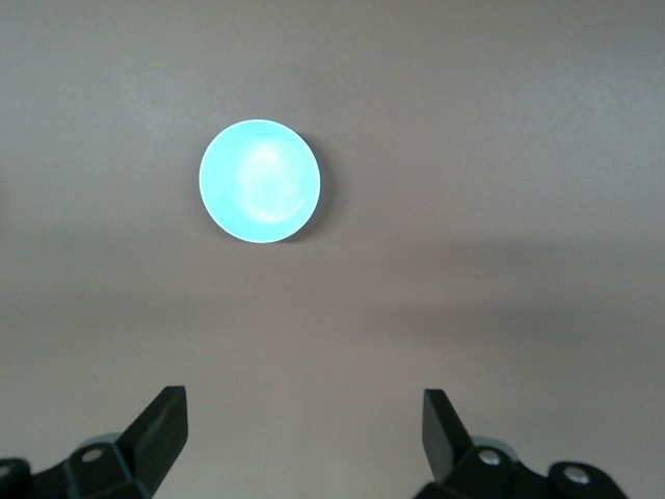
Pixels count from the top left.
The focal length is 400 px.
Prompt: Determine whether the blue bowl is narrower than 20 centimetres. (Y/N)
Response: Y

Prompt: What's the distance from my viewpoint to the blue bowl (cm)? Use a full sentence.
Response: In this image, the depth of the blue bowl is roughly 43.2 centimetres.

